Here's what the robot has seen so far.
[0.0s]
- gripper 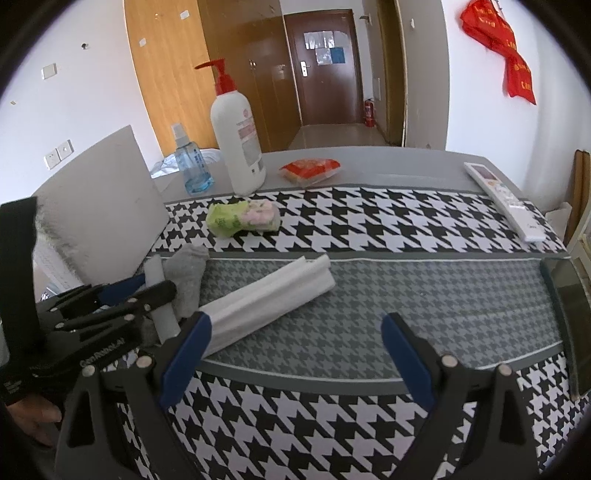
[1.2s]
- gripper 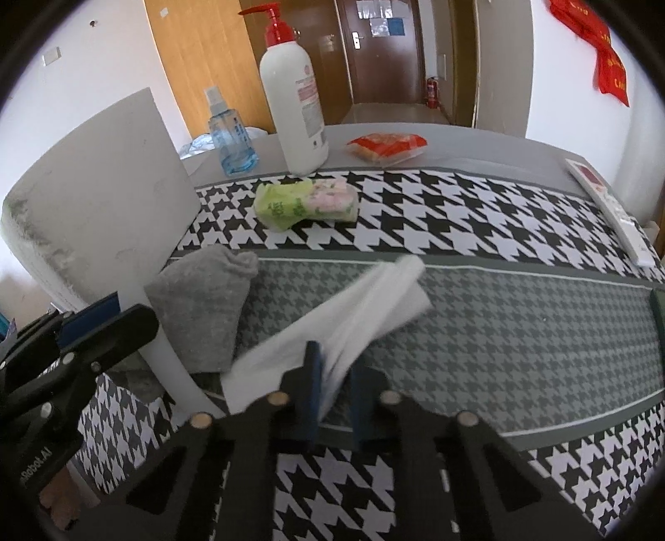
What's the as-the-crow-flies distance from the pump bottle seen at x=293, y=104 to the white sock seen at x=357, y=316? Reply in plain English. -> Somewhere around 20.2cm.
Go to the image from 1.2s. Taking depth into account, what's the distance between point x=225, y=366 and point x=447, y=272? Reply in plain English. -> ~14.6cm
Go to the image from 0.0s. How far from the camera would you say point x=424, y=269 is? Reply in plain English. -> About 17.3cm.
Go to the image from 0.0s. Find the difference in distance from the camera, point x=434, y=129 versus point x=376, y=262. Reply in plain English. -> Roughly 83.9cm farther from the camera.
